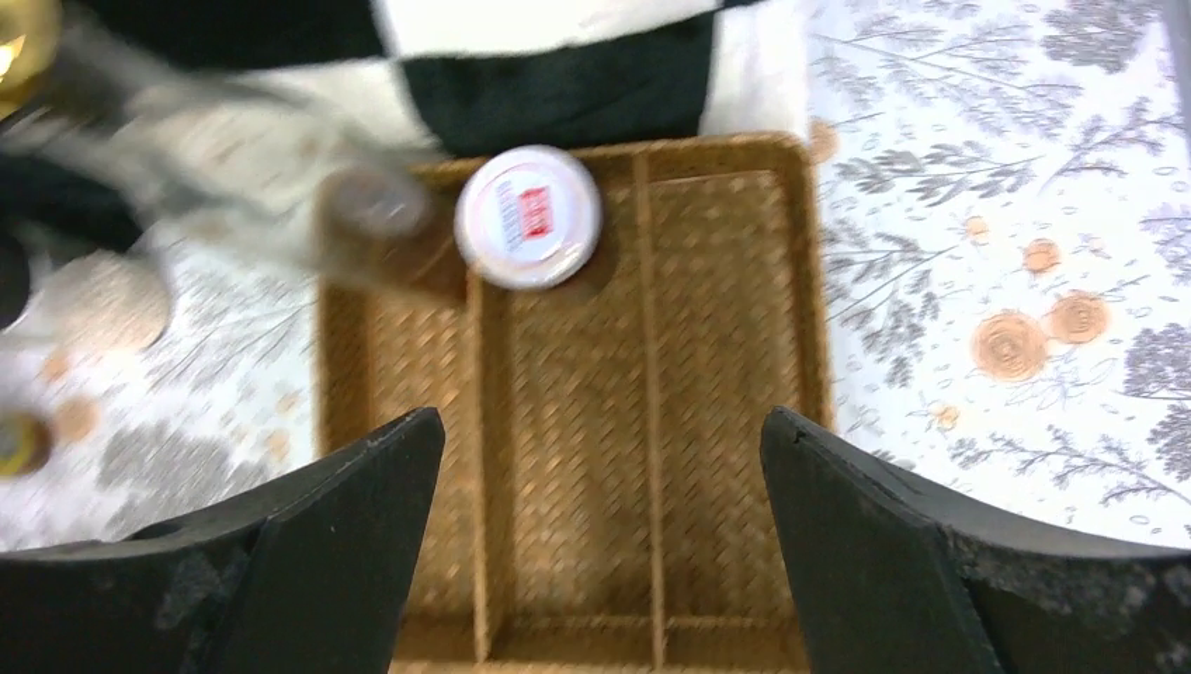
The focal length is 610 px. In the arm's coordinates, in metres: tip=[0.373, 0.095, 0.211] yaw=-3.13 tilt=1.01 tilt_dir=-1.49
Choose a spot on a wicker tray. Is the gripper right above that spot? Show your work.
Wicker tray: at (601, 567)
Going straight down, the gripper lands at: (639, 420)
Gap right in the image ≈ -0.023 m
Gap up in the image ≈ -0.082 m
Image right, in the arm's axes = (cos(yaw), sin(yaw)) = (cos(-3.13), sin(-3.13)) = (-1.000, -0.012)
Image up, in the arm's axes = (-sin(yaw), cos(yaw)) = (0.012, -1.000)
Move = gap right · image right + gap up · image up = -0.023 · (-1.000, -0.012) + (-0.082) · (0.012, -1.000) = (0.022, 0.082) m
Target = tip + move = (0.373, 0.095) + (0.022, 0.082) = (0.395, 0.177) m
Distance to move = √(0.022² + 0.082²) = 0.085 m
Lined up (within 0.02 m)? 0.085 ≥ 0.02, so no
